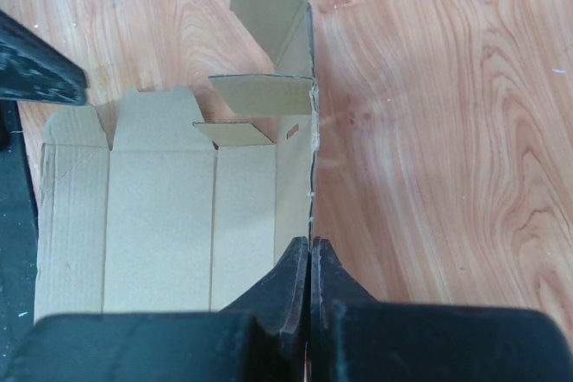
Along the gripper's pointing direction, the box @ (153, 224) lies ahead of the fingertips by 0.089 m.
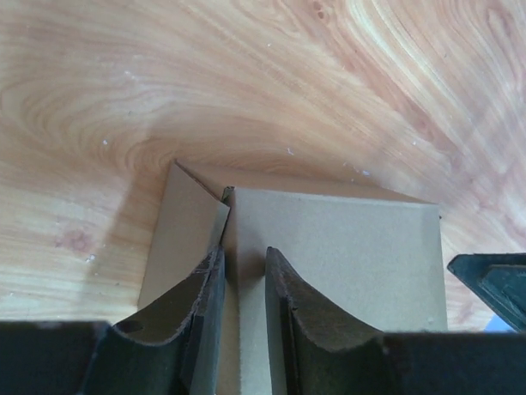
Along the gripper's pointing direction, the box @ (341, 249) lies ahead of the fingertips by 0.017 m.
